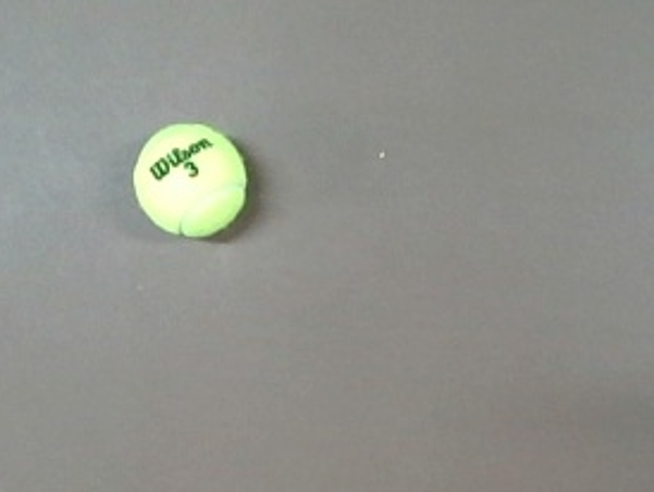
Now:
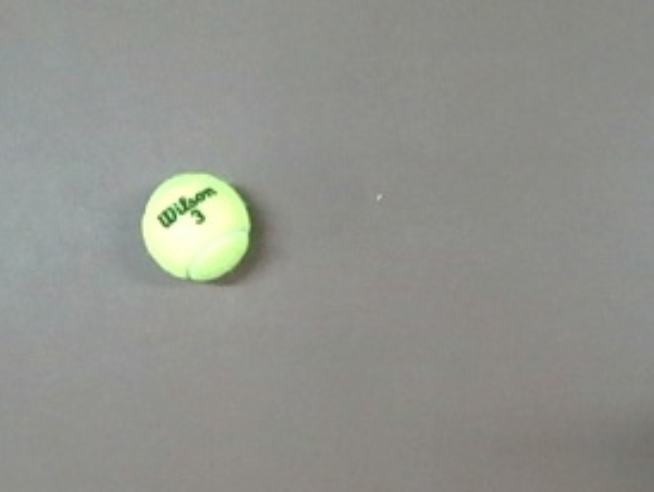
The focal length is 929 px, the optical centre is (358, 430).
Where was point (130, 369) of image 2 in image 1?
[119, 327]
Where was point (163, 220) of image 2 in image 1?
[155, 172]
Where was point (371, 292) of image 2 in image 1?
[371, 254]
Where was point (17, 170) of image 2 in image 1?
[6, 116]
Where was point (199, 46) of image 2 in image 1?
out of view
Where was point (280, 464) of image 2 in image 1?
[273, 430]
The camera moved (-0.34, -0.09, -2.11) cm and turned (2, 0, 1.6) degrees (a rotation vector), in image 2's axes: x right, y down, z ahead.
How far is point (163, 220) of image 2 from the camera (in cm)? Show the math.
In image 1: (155, 172)
Lens distortion: small
Without the rotation = (155, 172) rotated by (-2, 0, -1.6) degrees = (150, 212)
Parallax in x = 150 - 163 = -13 px
Pixels from centre = 150 - 358 = -208 px
Depth = (focal length · move right - pixels from centre · move ahead) / parallax = (929 · (-0.34) - (-208) · (-2.11)) / (-13) = (-315.86 - 438.88) / (-13) = -754.74 / (-13) = 58.1 cm
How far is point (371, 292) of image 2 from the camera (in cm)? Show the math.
In image 1: (371, 254)
Lens distortion: small
Without the rotation = (371, 254) rotated by (-2, 0, -1.6) degrees = (366, 287)
Parallax in x = 366 - 371 = -5 px, too small to triangulate
Depth ≈ 64.5 cm
